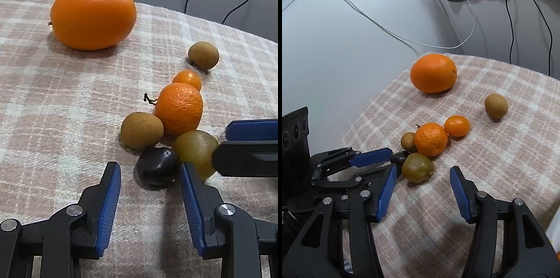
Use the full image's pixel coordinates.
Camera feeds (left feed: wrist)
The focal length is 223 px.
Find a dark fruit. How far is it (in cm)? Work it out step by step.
Pixel: (158, 166)
Edges: (153, 147), (160, 188)
Apparent size = √((160 − 153)² + (188 − 147)²) = 42 px
Actual size ≈ 2.4 cm
Distance from the camera = focal length × actual size ÷ apparent size = 223 × 2.4 ÷ 42 = 12.7 cm
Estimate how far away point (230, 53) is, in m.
0.259
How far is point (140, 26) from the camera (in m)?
0.239
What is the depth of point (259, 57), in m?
0.281
